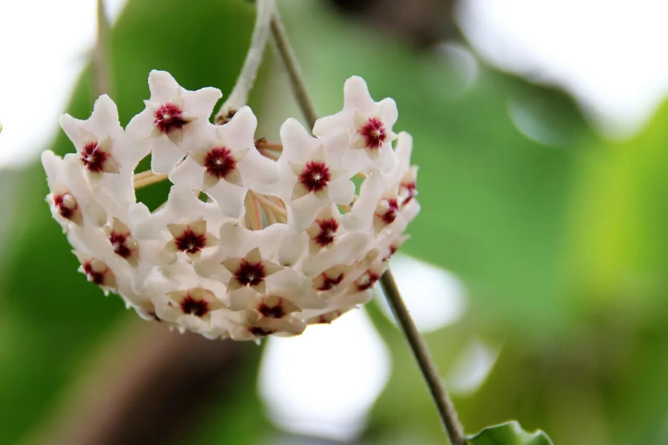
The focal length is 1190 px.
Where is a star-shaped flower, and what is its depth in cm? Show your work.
Position in the image: (311, 172)
Edge pixels: (295, 120), (310, 224)
Apparent size = √((310 − 295)² + (224 − 120)²) = 105 px
True size ≈ 1.6 cm
Distance from the camera = focal length × true size / apparent size = 1190 × 1.6 / 105 = 18.1 cm
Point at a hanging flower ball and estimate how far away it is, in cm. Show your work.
Position in the image: (245, 215)
Edge pixels: (50, 205), (413, 215)
Apparent size = √((413 − 50)² + (215 − 205)²) = 363 px
True size ≈ 5.7 cm
Distance from the camera = focal length × true size / apparent size = 1190 × 5.7 / 363 = 18.7 cm
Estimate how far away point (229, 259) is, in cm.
18.5
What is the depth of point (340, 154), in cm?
18.5
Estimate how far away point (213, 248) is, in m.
0.186
